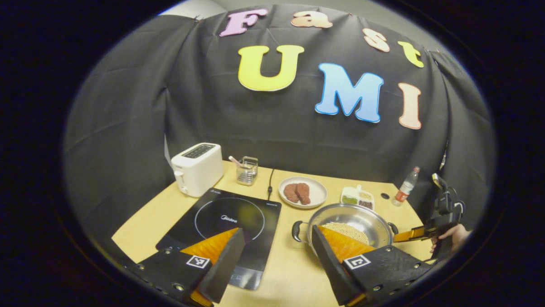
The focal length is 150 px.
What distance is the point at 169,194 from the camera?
1.618ft

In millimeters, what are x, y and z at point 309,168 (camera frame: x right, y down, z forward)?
(211, 98, 806)

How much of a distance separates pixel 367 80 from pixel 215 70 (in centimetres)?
83.6

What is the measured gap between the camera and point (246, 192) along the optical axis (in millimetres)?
588

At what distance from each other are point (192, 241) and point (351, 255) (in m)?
0.374

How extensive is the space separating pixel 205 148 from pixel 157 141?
1.462 feet

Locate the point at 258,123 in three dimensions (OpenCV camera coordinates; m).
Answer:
(-0.074, -0.181, 0.747)

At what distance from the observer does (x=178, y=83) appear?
0.709m

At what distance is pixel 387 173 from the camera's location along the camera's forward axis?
2.311 ft

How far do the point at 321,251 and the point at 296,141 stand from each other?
2.256 feet

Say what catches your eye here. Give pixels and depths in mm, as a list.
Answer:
- induction cooktop [224, 223]: 356 mm

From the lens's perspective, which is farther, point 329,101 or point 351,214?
point 329,101

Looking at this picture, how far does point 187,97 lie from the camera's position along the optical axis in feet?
2.431

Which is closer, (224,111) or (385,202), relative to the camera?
(385,202)

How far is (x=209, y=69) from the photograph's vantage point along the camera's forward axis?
0.657 meters

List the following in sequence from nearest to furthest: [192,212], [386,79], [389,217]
[192,212], [389,217], [386,79]

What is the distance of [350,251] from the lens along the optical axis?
0.254 ft

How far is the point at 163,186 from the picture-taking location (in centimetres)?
75.4
